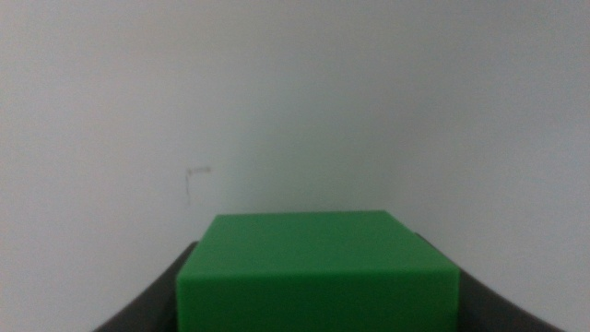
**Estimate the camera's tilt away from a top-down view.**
about 7°

